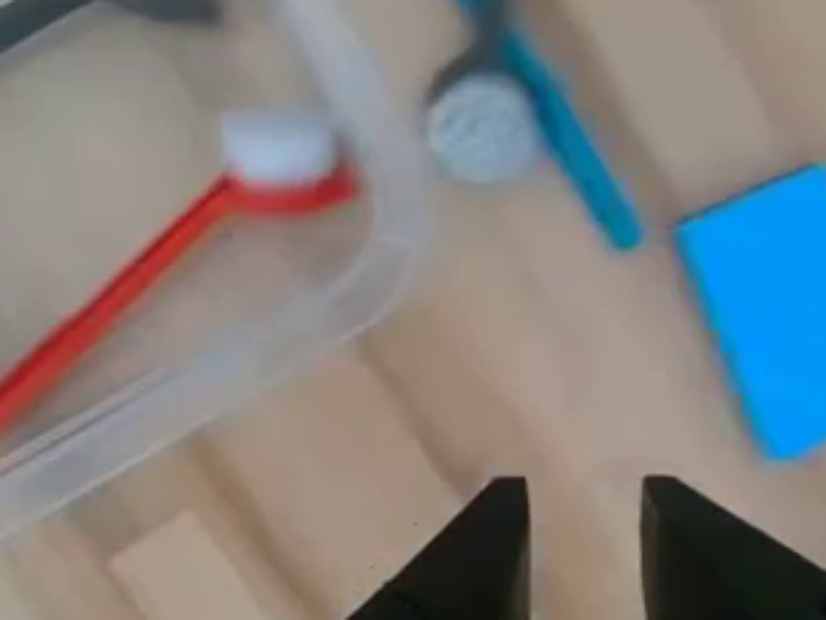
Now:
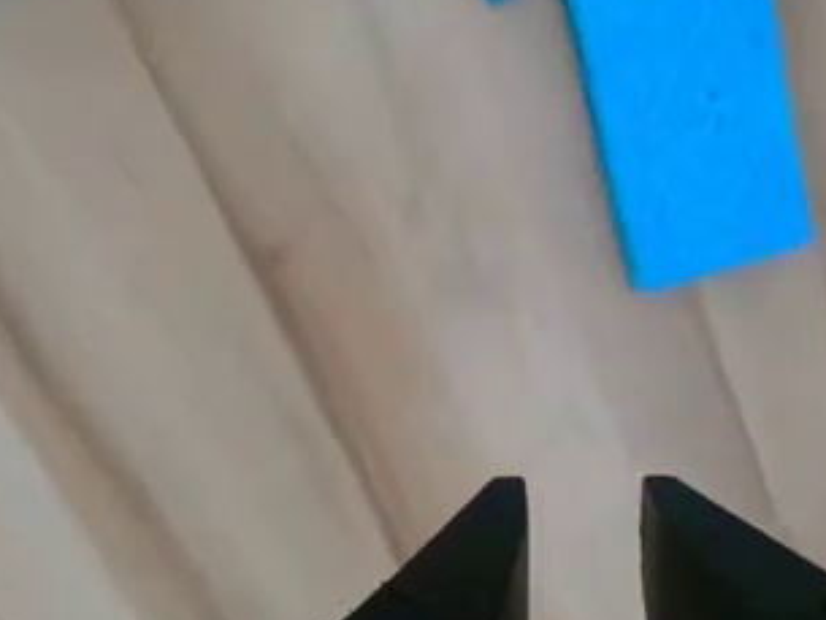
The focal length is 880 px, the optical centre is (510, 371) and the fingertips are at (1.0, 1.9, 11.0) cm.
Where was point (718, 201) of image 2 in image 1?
out of view
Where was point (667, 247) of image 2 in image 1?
[792, 421]
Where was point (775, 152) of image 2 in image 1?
out of view
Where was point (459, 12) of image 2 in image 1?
[594, 264]
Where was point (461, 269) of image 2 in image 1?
[621, 462]
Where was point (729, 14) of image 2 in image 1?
[815, 230]
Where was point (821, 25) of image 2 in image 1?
out of view
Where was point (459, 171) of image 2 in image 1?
[609, 386]
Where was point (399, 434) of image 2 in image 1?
[586, 606]
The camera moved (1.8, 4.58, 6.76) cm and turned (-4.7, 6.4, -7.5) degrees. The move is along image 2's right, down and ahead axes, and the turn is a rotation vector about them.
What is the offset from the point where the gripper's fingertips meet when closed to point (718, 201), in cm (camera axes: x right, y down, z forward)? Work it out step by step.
In image 1: out of view, so can't triangulate
Depth ~ 29.0 cm
Right of the camera = (x - centre x) * depth / focal length = (718 - 510) * 29.0 / 880 = 6.9 cm
Down from the camera = (y - centre y) * depth / focal length = (201 - 371) * 29.0 / 880 = -5.6 cm
Offset = (right, down, depth) - fingertips = (6.9, -5.6, 29.0) - (1.0, 1.9, 11.0) = (5.9, -7.5, 18.0) cm
Is that point where the fingertips would close? no
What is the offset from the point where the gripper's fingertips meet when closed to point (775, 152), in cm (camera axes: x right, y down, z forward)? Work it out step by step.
In image 1: out of view, so can't triangulate
Depth ~ 28.8 cm
Right of the camera = (x - centre x) * depth / focal length = (775 - 510) * 28.8 / 880 = 8.7 cm
Down from the camera = (y - centre y) * depth / focal length = (152 - 371) * 28.8 / 880 = -7.2 cm
Offset = (right, down, depth) - fingertips = (8.7, -7.2, 28.8) - (1.0, 1.9, 11.0) = (7.7, -9.1, 17.8) cm
Is that point where the fingertips would close? no
